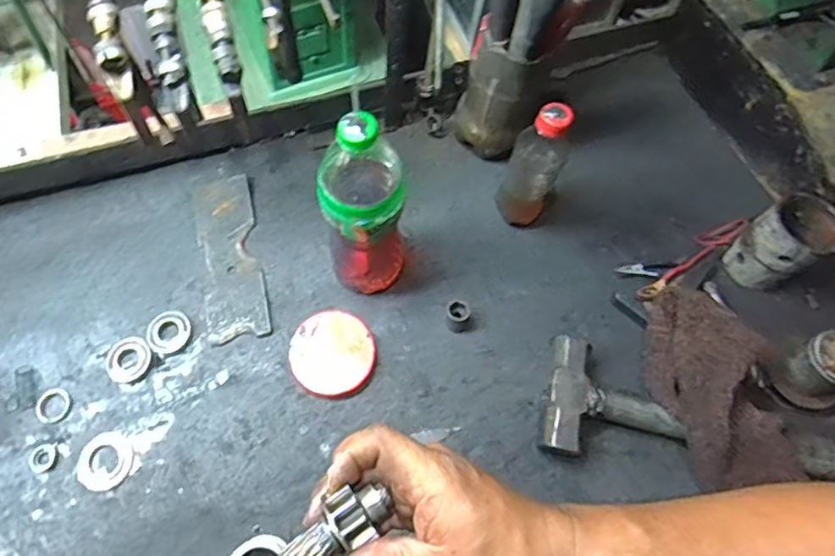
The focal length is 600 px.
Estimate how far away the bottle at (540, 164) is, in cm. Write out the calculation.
Edges: (561, 101), (509, 224)
Real span ≈ 14.6 cm
Span in pixels = √((561 - 509)² + (224 - 101)²) = 134 px
Distance from the camera = focal length · real span / span in pixels = 600 · 14.6 / 134 = 65.4 cm
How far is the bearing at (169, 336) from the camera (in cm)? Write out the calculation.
Edges: (168, 310), (168, 356)
Real span ≈ 5.0 cm
Span in pixels = 356 - 310 = 46 px
Distance from the camera = focal length · real span / span in pixels = 600 · 5.0 / 46 = 65.2 cm
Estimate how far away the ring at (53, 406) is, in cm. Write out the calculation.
Edges: (34, 406), (72, 406)
Real span ≈ 3.9 cm
Span in pixels = 72 - 34 = 38 px
Distance from the camera = focal length · real span / span in pixels = 600 · 3.9 / 38 = 61.6 cm
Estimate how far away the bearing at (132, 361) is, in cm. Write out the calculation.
Edges: (130, 336), (130, 385)
Real span ≈ 5.2 cm
Span in pixels = 385 - 336 = 49 px
Distance from the camera = focal length · real span / span in pixels = 600 · 5.2 / 49 = 63.7 cm
